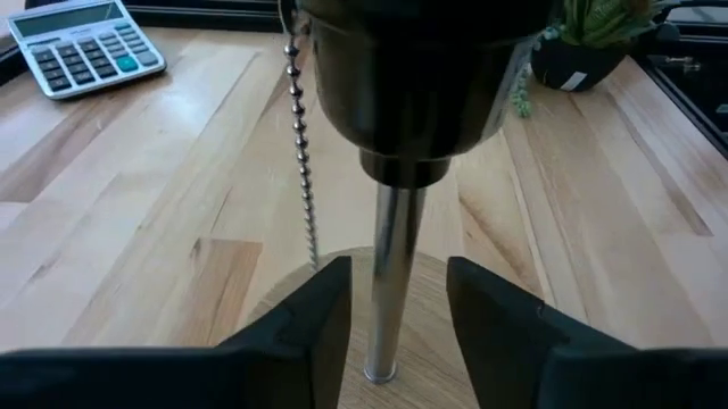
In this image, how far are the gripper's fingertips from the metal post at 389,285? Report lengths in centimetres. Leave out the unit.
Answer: 1.1
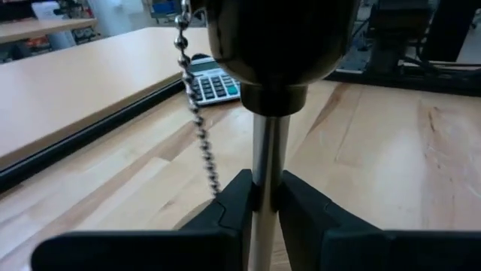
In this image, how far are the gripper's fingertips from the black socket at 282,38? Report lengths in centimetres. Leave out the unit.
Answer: 6.6
